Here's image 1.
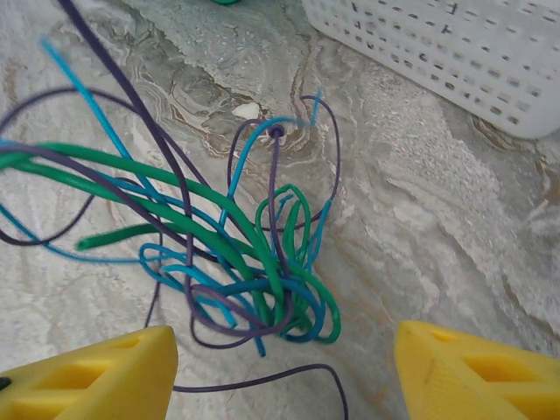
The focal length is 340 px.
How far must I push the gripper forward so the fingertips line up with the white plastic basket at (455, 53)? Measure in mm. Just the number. 136
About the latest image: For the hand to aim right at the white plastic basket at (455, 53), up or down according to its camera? up
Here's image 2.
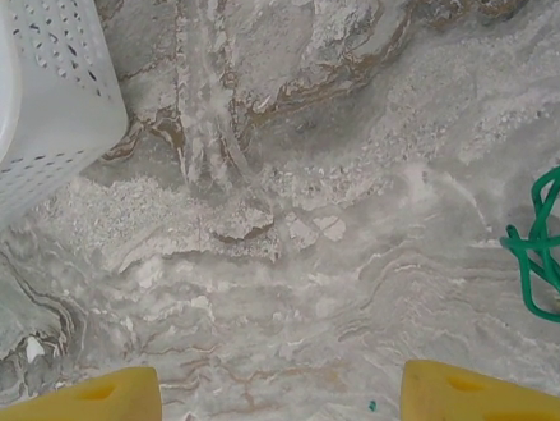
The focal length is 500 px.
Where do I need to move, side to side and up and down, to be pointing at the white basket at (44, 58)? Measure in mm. 111 to the left, 31 up
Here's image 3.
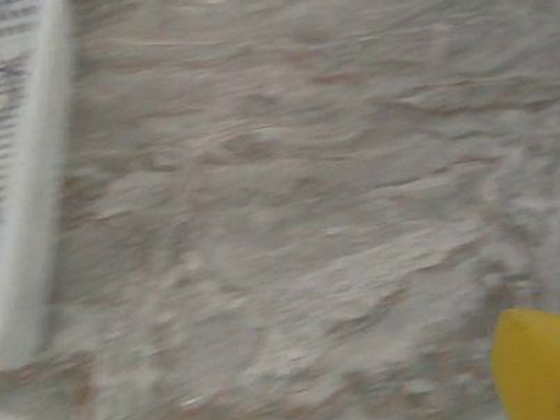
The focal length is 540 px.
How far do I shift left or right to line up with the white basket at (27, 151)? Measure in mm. 105 to the left
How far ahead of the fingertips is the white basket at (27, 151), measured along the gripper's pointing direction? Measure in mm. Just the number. 174
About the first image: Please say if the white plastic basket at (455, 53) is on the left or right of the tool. right
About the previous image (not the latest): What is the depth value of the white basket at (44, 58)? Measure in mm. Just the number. 238
